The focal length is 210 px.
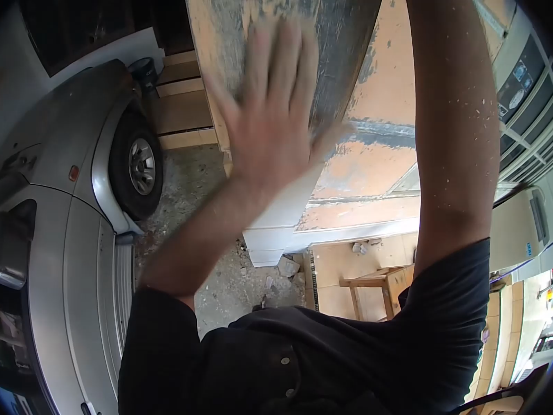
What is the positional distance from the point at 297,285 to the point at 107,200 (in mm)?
1349

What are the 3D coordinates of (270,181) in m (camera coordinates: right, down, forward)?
(-0.006, -0.028, 0.225)

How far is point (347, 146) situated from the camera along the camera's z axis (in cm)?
40.6

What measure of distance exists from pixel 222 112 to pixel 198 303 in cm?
148.3

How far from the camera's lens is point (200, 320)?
4.302 feet

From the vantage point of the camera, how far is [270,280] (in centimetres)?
144.7

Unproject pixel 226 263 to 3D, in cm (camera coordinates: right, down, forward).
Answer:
(-35.4, 39.8, 144.5)

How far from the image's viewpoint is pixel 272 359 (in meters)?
0.226

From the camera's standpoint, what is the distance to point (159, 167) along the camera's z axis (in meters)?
1.605

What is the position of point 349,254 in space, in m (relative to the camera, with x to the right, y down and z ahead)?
(0.474, 0.302, 1.294)

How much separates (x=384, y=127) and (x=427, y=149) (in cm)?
24.8

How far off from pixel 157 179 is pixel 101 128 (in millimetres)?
793

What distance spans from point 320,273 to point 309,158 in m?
1.145

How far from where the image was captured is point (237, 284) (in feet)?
4.652

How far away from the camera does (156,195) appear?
1534 millimetres

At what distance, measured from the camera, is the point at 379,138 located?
1.266ft

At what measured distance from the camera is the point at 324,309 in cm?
112.8
